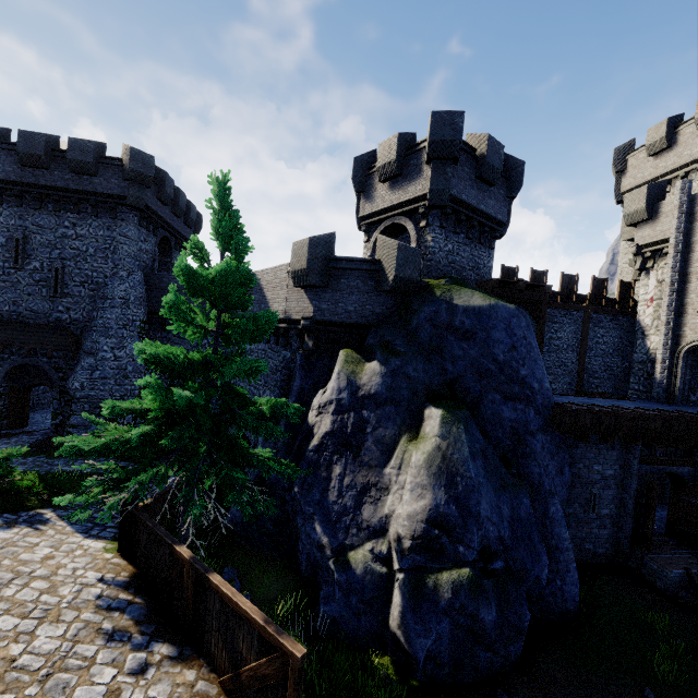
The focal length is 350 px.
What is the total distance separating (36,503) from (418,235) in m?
16.5

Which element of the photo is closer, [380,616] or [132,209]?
[380,616]

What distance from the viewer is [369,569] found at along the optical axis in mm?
9367

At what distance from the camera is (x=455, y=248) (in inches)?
638

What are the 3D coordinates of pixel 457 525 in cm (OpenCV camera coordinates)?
(284, 462, 915)

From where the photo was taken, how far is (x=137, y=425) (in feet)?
69.7

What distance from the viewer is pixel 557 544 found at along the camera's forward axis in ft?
35.8

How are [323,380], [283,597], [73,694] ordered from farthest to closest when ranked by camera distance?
[323,380], [283,597], [73,694]

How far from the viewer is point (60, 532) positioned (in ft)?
29.7

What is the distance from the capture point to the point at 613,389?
822 inches

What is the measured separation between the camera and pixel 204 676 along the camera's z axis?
6195 millimetres

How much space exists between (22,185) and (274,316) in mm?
20820

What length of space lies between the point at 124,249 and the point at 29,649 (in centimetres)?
2033

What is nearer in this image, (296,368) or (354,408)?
(354,408)

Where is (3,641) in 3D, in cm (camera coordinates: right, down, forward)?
(-575, 488, 581)

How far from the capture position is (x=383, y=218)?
685 inches

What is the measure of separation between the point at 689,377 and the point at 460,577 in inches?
711

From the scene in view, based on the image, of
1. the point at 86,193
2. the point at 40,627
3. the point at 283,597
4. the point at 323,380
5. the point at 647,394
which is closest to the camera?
the point at 40,627

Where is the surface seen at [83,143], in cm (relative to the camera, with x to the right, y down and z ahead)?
(-1480, -1146, 1945)

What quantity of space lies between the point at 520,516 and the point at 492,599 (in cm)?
245

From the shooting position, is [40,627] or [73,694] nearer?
[73,694]

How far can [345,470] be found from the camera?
1080cm

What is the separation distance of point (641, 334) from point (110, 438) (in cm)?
2491
